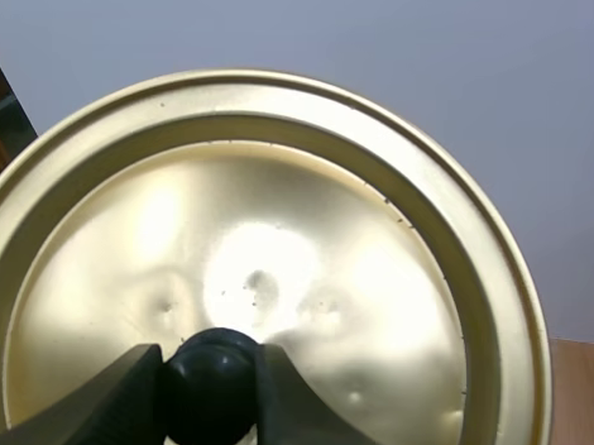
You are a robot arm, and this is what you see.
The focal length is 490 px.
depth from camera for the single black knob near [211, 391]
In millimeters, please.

114 millimeters

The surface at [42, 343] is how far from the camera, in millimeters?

149 millimeters

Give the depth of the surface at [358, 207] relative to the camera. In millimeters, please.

161 millimeters

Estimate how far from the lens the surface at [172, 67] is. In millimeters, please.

450 millimeters

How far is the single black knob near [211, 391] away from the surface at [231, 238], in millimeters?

55 millimeters

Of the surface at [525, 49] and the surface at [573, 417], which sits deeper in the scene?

the surface at [573, 417]

